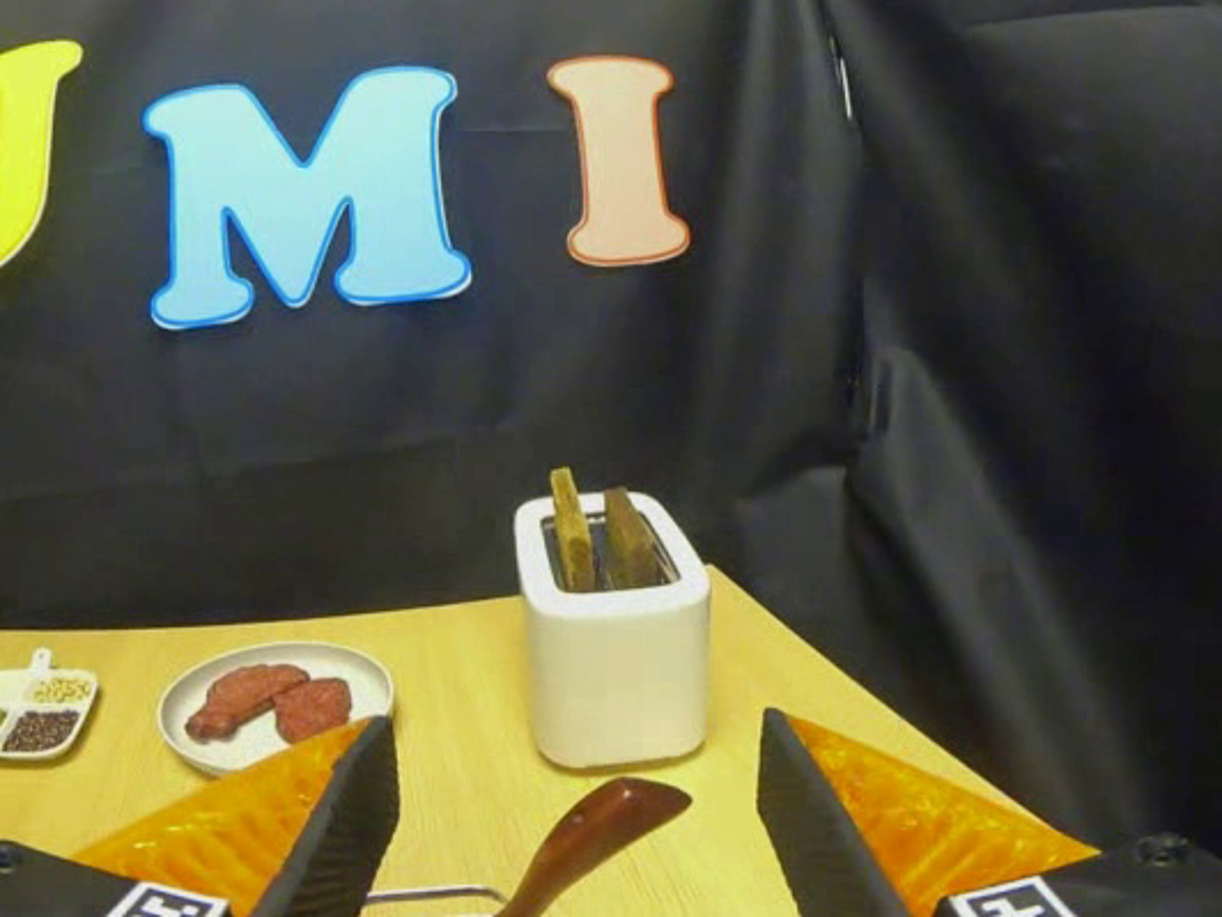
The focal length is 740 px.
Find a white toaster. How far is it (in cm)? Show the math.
Pixel: (612, 640)
Endpoints: (526, 625), (711, 608)
Span in pixels = √((711 - 526)² + (625 - 608)²) = 186 px
Real span ≈ 11.4 cm
Distance from the camera = focal length × real span / span in pixels = 740 × 11.4 / 186 = 45.4 cm
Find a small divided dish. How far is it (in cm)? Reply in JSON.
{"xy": [12, 715], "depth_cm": 45.1}
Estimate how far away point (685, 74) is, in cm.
85.6
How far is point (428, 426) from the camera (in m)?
0.835
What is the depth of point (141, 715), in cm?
50.5
